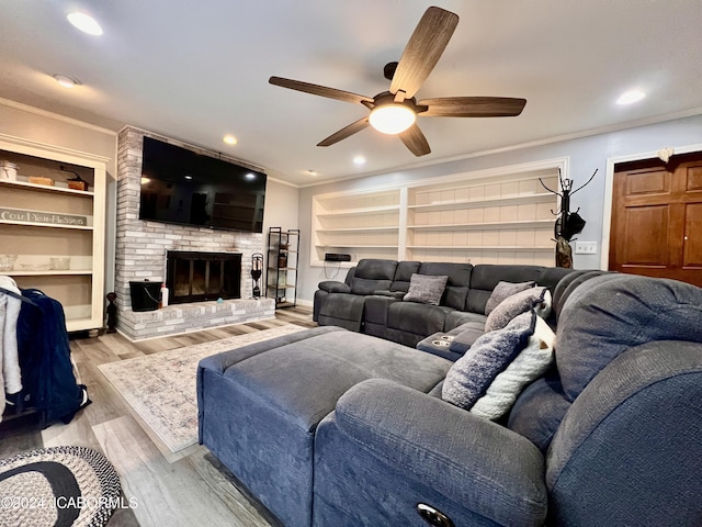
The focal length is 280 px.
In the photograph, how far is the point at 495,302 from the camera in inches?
110

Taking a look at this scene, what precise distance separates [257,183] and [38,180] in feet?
8.03

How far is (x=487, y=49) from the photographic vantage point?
6.36 feet

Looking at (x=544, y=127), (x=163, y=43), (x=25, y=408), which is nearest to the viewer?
(x=25, y=408)

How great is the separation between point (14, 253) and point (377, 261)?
417 centimetres

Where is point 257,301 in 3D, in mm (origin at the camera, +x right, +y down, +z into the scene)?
(-1469, 593, 4457)

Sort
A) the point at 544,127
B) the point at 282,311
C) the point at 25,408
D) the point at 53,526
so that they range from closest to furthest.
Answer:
the point at 53,526, the point at 25,408, the point at 544,127, the point at 282,311

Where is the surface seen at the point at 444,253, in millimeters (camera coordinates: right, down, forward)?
(1437, -160, 4359)

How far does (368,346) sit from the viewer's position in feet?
5.55

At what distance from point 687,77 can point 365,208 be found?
378 cm

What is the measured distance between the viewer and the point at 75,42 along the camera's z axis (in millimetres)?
1991

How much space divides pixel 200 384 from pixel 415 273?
2946mm

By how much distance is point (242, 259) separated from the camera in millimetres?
4754

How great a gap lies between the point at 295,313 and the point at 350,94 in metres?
3.83

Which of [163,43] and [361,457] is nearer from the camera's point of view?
[361,457]

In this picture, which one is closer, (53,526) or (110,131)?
(53,526)

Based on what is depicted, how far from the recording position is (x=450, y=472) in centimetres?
63

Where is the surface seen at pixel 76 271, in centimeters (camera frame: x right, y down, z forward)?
(-305, 9, 316)

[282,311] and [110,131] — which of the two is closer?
[110,131]

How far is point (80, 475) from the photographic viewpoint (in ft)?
4.32

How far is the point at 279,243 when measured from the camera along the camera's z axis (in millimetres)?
5305

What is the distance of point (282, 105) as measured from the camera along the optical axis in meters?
2.74

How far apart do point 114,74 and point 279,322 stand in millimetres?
3282
